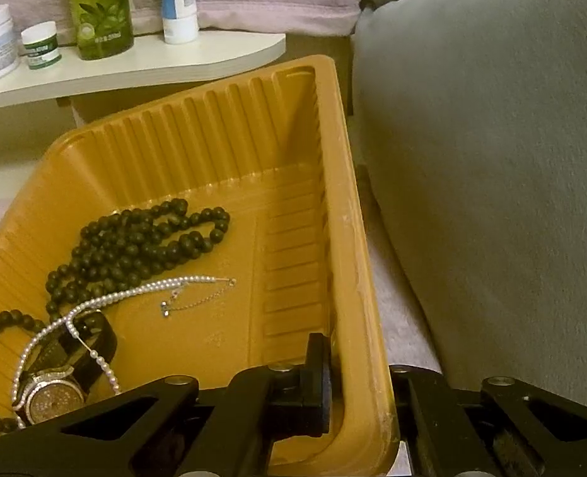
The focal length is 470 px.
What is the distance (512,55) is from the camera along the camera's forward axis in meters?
0.180

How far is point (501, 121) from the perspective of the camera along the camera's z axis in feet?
0.602

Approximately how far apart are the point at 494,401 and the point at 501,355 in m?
0.128

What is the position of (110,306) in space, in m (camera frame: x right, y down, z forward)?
(-0.105, 0.038, 0.253)

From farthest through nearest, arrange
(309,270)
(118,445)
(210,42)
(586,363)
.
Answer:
1. (210,42)
2. (309,270)
3. (586,363)
4. (118,445)

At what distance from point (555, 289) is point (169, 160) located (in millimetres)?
252

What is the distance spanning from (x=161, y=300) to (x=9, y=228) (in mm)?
99

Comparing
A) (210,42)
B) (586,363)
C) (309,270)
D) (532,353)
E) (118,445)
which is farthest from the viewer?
(210,42)

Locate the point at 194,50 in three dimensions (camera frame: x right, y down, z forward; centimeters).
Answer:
(-7.5, -13.7, 32.2)

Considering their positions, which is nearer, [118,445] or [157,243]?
[118,445]

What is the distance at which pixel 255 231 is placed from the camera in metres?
0.276

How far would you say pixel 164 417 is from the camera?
0.073 metres

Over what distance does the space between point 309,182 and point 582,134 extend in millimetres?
175

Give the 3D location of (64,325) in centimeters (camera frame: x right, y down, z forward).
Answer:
(-12.1, 4.6, 22.5)

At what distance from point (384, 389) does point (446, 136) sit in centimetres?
15.2

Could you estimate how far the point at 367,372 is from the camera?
0.328 feet

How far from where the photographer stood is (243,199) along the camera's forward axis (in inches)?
11.91

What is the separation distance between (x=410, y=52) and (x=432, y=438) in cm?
22.9

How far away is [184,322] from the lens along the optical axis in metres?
0.235

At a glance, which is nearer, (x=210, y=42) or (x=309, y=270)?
(x=309, y=270)

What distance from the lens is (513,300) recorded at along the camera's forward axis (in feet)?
0.595

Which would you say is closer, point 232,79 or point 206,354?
point 206,354

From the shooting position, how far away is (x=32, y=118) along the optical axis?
41.0 centimetres
